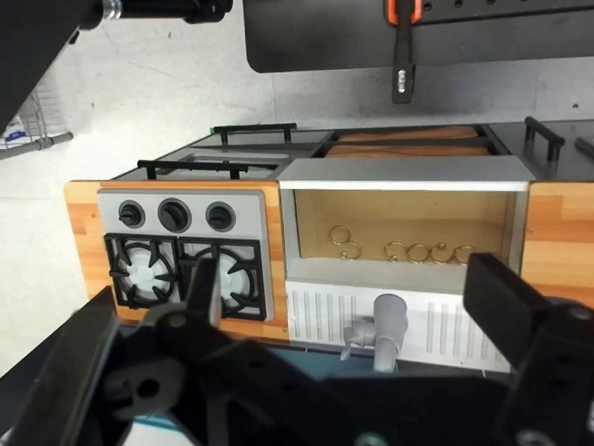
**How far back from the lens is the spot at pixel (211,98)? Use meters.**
1.35 meters

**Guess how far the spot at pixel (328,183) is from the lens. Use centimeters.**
70 centimeters

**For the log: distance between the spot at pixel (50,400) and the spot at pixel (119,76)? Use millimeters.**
1492 millimeters

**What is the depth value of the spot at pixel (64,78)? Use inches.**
57 inches

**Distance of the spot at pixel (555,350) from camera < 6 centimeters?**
no

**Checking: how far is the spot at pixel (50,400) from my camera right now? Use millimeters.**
83 millimeters

